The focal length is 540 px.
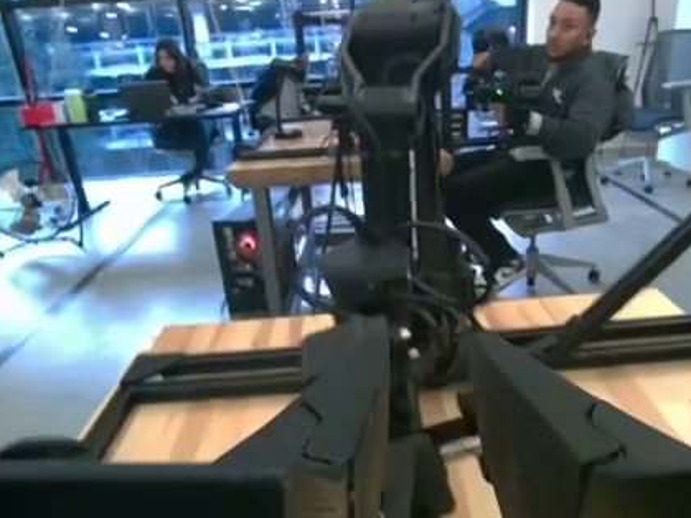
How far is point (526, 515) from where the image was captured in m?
0.074

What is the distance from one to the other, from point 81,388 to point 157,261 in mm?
1335

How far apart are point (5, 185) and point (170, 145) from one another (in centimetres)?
113.3

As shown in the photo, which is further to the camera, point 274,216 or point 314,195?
point 314,195

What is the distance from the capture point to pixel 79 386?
7.411ft

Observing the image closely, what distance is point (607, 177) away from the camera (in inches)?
156.99

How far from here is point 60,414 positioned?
2093 mm

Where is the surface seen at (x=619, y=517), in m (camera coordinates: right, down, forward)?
(0.027, 0.026, 0.050)

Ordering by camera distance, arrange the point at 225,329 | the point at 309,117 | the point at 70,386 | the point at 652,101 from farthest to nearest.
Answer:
the point at 652,101, the point at 309,117, the point at 70,386, the point at 225,329

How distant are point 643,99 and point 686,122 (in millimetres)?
329

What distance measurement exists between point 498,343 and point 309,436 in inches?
1.84

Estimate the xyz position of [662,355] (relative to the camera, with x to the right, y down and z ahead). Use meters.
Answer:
(0.379, 0.115, 0.607)

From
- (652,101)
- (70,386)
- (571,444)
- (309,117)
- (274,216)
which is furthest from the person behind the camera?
(652,101)

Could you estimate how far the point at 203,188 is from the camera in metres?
4.600

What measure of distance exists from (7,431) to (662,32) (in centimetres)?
423.2

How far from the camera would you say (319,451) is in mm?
61

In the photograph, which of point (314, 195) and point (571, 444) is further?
point (314, 195)

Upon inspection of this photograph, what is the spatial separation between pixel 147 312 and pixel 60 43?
262.6cm

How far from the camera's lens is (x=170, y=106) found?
3746 mm

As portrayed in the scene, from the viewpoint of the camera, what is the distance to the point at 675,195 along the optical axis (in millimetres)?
3589

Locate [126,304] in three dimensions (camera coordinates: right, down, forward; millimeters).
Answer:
(-1163, 243, 2930)

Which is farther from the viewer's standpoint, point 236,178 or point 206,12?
point 206,12

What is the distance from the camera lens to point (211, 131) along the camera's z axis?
4.036m
